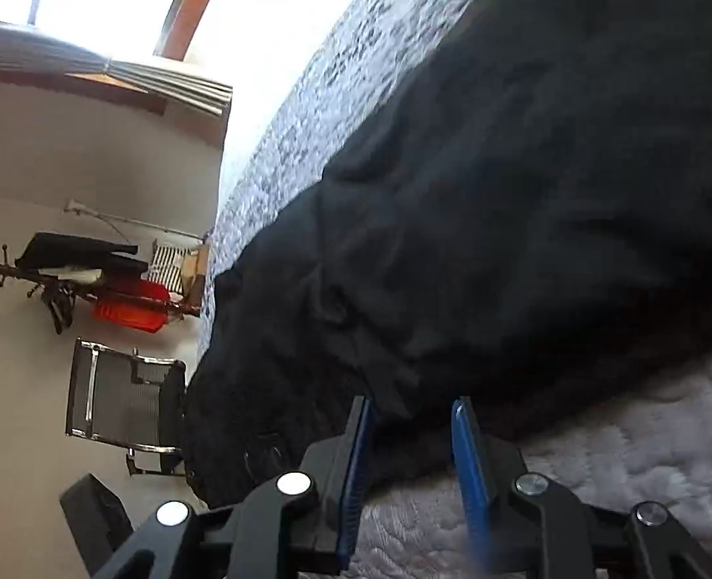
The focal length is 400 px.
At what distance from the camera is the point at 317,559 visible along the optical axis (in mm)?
66

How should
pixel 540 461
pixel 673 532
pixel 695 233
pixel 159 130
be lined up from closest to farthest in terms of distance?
pixel 673 532, pixel 695 233, pixel 540 461, pixel 159 130

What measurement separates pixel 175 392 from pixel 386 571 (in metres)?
1.853

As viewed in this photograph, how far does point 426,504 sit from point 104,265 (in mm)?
2198

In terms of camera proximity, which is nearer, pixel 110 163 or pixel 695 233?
pixel 695 233

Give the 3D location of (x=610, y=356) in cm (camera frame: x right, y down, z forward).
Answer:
(8.2, 2.1, 10.9)

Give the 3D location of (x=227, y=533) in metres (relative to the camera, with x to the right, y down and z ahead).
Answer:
(-0.029, 0.051, 0.071)

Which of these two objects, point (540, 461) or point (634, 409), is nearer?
point (634, 409)

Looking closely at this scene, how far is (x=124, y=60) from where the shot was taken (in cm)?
157.2

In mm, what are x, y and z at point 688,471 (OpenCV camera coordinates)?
(94, 52, 76)

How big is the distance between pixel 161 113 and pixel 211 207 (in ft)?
2.665

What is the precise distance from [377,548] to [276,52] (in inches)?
44.85

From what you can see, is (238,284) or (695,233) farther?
(238,284)

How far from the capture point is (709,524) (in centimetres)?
6.5

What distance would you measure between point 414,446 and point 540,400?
73mm

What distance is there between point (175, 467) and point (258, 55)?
1837 mm

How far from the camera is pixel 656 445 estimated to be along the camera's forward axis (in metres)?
0.089

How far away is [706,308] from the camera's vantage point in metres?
0.085

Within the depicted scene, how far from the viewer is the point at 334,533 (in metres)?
0.069

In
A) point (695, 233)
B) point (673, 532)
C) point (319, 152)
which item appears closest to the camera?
point (673, 532)

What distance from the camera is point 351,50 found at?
0.408 m

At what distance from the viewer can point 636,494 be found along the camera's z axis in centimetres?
8.8

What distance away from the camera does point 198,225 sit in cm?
273.4
